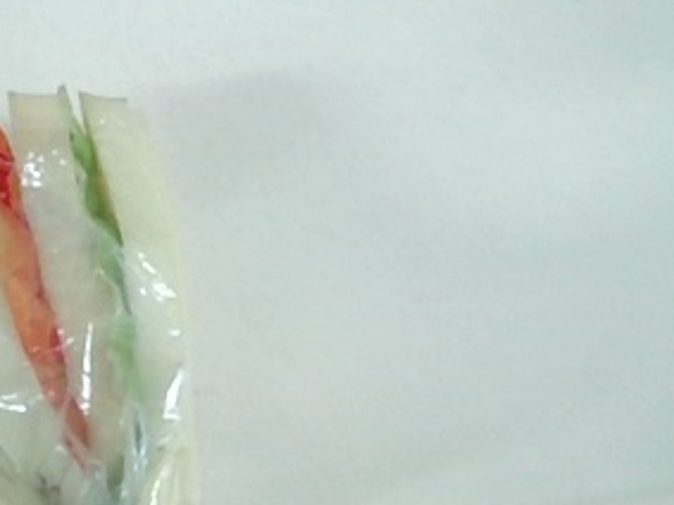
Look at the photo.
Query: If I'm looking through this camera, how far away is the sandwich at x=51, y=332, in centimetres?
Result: About 17.0 cm from the camera.
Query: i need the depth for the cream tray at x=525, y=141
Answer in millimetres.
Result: The depth is 318 mm.
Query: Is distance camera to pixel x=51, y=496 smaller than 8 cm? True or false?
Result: False
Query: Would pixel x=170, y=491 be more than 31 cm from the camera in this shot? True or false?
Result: False
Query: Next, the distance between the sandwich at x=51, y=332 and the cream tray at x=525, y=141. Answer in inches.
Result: I'd say 7.7 in.
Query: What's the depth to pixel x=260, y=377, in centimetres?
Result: 30.8 cm or so.
